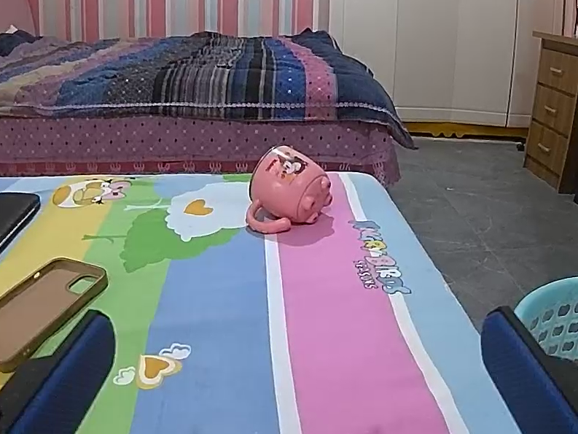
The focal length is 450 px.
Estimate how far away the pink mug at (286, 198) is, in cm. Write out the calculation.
Physical span: about 9.6 cm
Edges: (268, 235), (307, 157)
Span in the image = sqrt((307 - 268)^2 + (235 - 157)^2) = 87 px
Distance from the camera = focal length * physical span / span in the image = 450 * 9.6 / 87 = 49.7 cm
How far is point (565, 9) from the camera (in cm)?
243.2
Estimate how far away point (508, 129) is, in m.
2.701
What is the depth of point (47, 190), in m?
0.547
